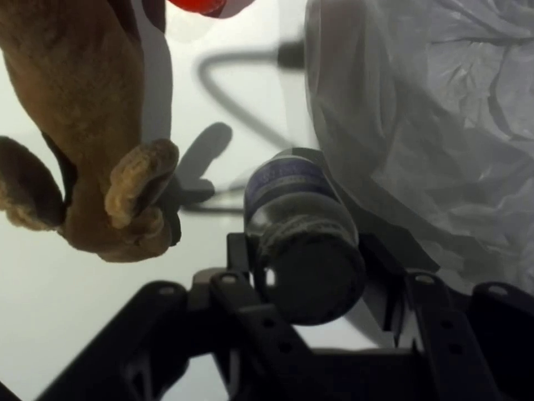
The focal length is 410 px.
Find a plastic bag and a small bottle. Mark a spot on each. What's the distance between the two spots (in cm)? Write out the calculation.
Plastic bag: at (445, 77), depth ≈ 19.9 cm
Small bottle: at (299, 224), depth ≈ 14.5 cm
Gap across the image ≈ 10.6 cm
Depth gap = 19.9 − 14.5 = 5.4 cm
Distance = √(gap across the image² + depth gap²) = √(10.6² + 5.4²) = 11.9 cm
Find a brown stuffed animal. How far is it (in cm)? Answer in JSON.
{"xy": [67, 40], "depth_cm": 15.0}
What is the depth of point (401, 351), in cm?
9.8
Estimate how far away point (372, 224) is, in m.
0.250
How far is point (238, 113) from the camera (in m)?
0.231
